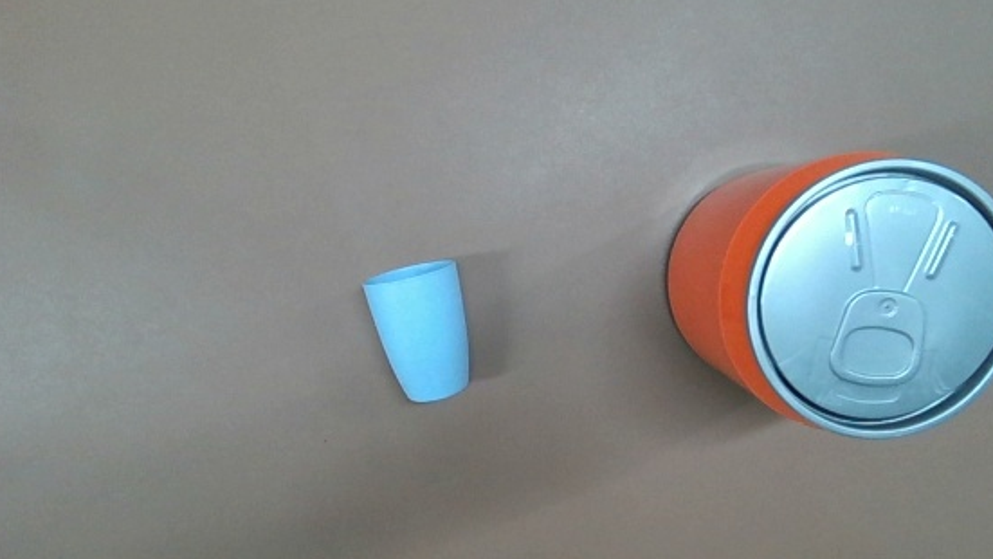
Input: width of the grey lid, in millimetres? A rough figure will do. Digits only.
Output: 166
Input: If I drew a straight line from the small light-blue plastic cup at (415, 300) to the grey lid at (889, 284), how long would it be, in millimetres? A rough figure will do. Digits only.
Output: 325
